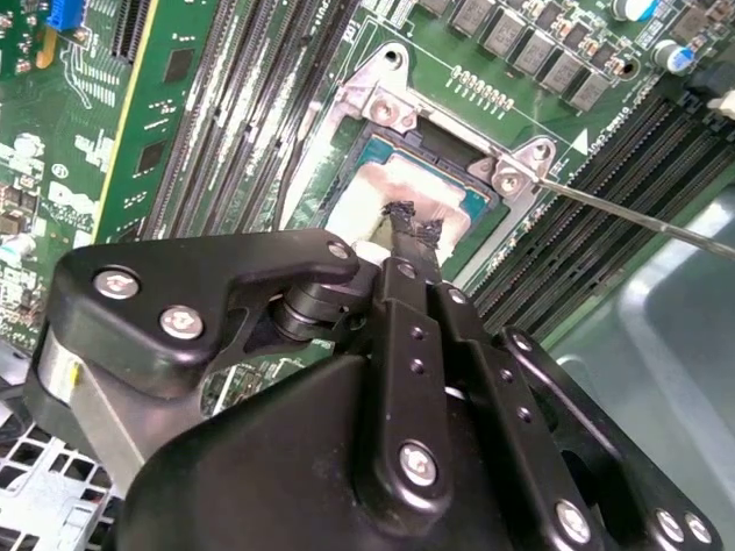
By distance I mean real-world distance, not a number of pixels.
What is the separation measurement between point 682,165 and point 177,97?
0.516ft

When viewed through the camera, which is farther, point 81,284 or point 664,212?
point 664,212

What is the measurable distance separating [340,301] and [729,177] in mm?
138

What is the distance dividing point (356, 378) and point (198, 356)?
0.092ft

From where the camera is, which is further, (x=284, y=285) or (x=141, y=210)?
(x=141, y=210)

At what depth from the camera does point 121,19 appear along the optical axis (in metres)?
0.121

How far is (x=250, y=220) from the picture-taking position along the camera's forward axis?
16.5 centimetres

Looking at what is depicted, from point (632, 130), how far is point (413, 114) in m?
0.067

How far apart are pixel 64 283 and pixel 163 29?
0.235 feet

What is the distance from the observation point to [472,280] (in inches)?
7.00

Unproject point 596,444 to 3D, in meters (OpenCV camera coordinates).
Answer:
(0.048, 0.036, 0.096)

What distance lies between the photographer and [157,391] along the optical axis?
6.8 cm

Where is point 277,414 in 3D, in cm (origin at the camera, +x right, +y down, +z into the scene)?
(-1.3, 2.0, 6.7)

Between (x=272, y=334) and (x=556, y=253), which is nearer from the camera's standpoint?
(x=272, y=334)

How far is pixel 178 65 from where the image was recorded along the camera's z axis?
0.122 metres

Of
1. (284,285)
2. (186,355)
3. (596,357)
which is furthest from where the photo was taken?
(596,357)

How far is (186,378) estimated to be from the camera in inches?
2.71

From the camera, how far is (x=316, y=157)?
0.151 metres

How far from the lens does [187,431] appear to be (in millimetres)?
60

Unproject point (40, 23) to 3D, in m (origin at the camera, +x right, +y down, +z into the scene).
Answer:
(-0.086, -0.066, 0.120)

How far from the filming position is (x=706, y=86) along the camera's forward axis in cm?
12.0

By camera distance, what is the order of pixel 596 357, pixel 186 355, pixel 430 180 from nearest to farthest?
1. pixel 186 355
2. pixel 430 180
3. pixel 596 357
